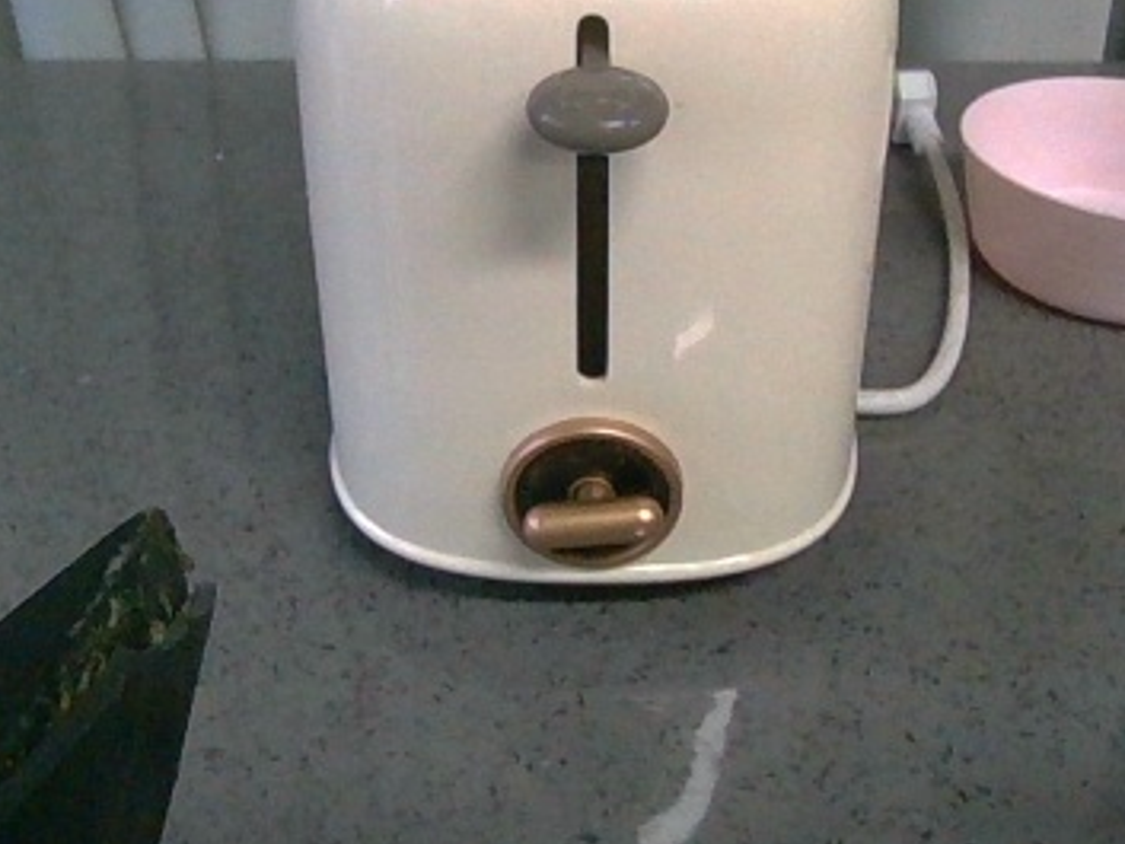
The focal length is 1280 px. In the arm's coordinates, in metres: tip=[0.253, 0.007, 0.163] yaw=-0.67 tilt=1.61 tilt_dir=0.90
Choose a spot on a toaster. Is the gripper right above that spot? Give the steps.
Toaster: at (594, 90)
Going straight down, the gripper lands: below the image
Offset right in the image: about -0.006 m
Offset up in the image: about 0.127 m
Image right, in the arm's axes = (cos(yaw), sin(yaw)) = (cos(-0.67), sin(-0.67)) = (0.784, -0.621)
Image up, in the arm's axes = (-sin(yaw), cos(yaw)) = (0.621, 0.784)
Move = offset right * image right + offset up * image up = -0.006 * (0.784, -0.621) + 0.127 * (0.621, 0.784) = (0.074, 0.103) m
New position = tip + move = (0.253, 0.007) + (0.074, 0.103) = (0.327, 0.110) m
Distance to move = sqrt(0.074^2 + 0.103^2) = 0.127 m
Lined up (within 0.02 m)? 0.127 >= 0.02, so no
